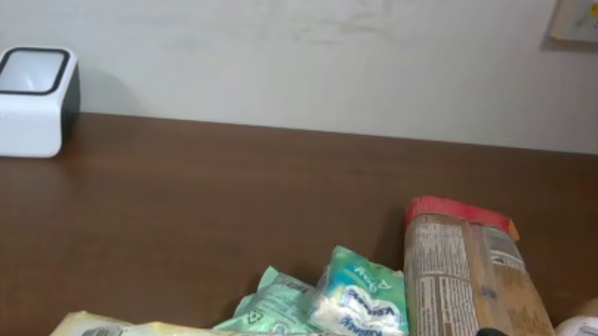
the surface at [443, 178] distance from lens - 57.2cm
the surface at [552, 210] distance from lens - 53.8cm
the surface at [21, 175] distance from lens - 45.6cm
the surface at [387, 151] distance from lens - 61.5cm
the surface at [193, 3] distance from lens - 56.4cm
